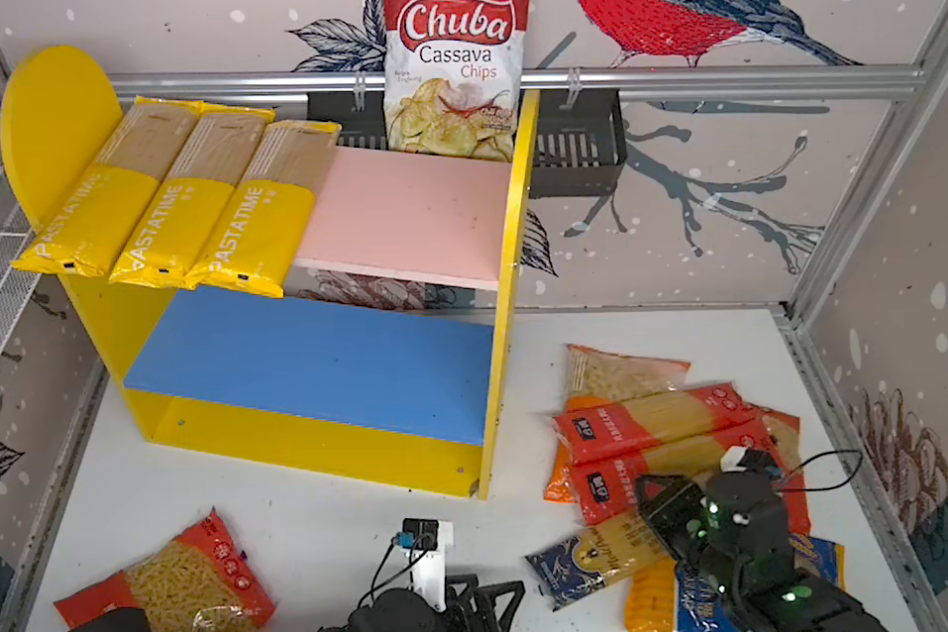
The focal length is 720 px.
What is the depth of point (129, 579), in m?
0.89
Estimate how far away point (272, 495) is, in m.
1.01
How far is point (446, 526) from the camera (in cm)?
74.8
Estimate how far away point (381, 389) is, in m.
0.95
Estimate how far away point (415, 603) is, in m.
0.65
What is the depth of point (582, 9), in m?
0.91
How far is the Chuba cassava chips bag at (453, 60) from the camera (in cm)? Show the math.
Real size ≈ 17.0 cm
Edges: (383, 57), (523, 63)
Size in pixels = √((523 - 383)² + (63 - 57)²) = 140 px
Depth = focal length × real size / size in pixels = 720 × 17.0 / 140 = 87.4 cm
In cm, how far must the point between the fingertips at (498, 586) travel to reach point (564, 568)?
12.8
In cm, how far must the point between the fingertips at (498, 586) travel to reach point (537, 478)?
24.0
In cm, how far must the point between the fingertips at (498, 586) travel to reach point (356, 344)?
40.1
